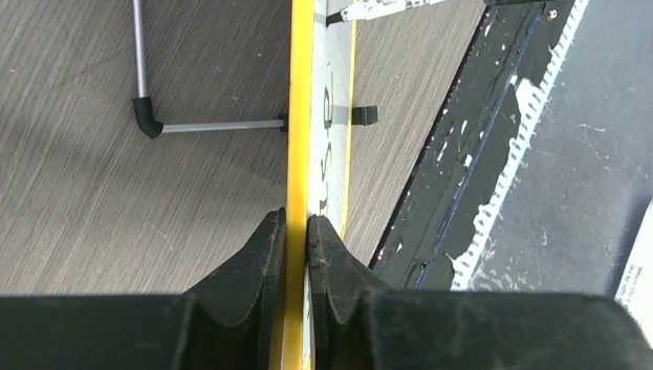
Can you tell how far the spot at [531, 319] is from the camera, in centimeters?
3 centimeters

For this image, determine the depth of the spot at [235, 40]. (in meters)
0.29 meters

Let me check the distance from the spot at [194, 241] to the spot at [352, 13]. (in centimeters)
21 centimeters

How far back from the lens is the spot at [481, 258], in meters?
0.48 meters

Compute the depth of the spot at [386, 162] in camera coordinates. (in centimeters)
39 centimeters

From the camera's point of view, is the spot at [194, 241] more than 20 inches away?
No

